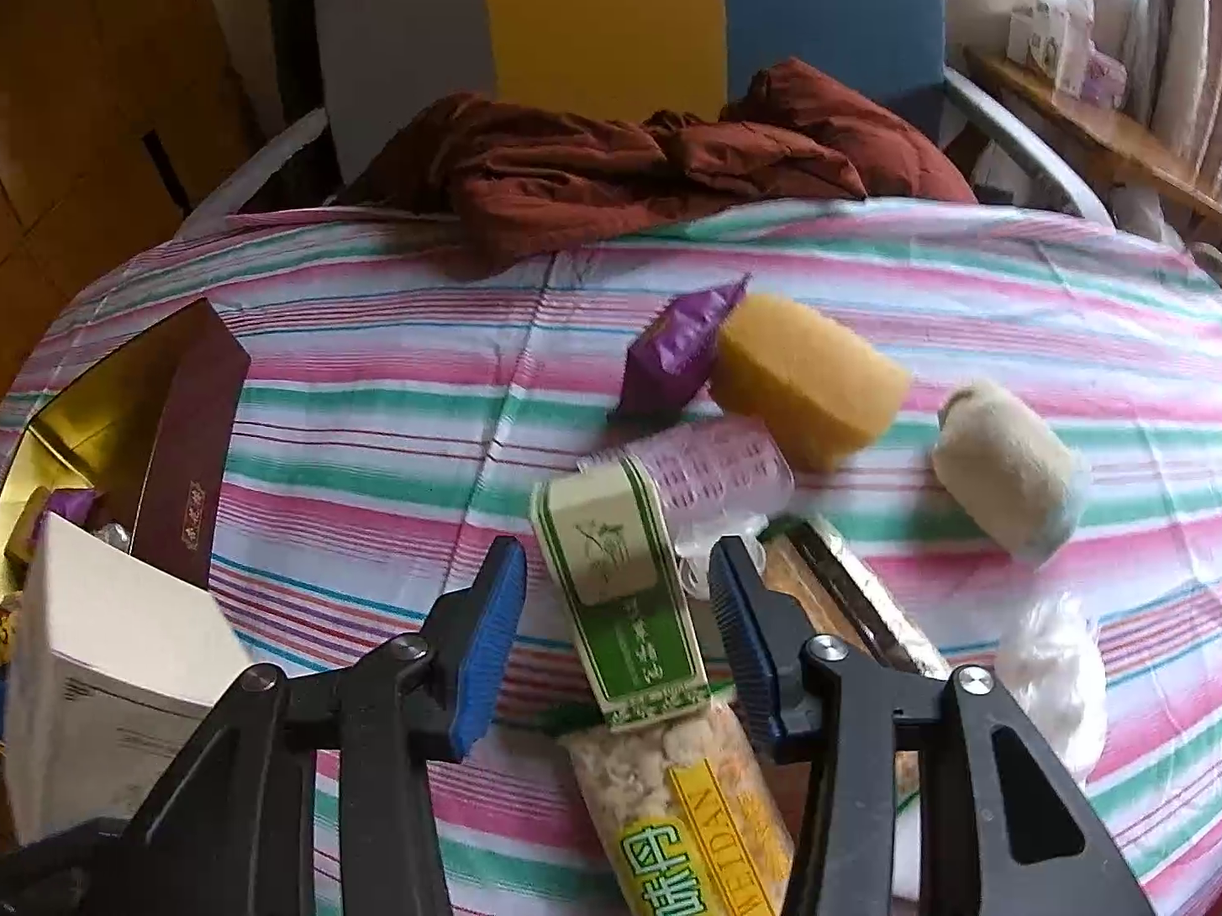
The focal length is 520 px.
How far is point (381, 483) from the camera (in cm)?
20.6
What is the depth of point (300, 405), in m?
0.24
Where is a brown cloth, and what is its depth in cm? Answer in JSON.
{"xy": [532, 181], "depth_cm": 27.7}
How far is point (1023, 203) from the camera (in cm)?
93.5
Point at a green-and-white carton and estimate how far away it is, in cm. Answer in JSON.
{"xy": [602, 534], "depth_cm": 12.0}
